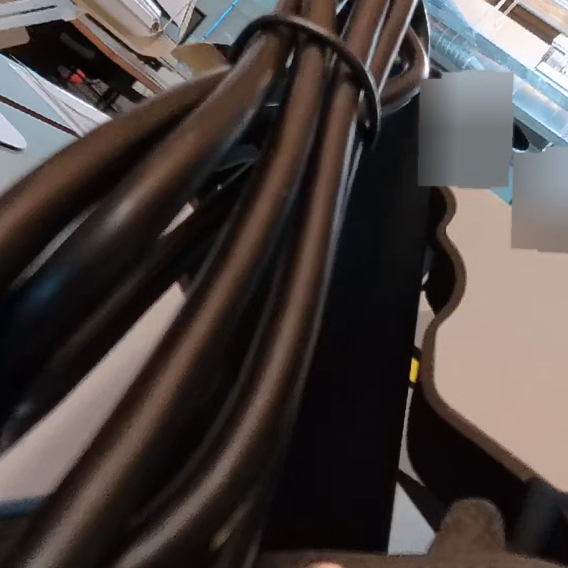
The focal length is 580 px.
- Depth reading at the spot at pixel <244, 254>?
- 2.6 in.
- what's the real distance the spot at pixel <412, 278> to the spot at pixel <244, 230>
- 2.4 in.
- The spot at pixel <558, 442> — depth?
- 2.7 in.
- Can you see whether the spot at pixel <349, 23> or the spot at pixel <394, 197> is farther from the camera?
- The spot at pixel <394, 197>.
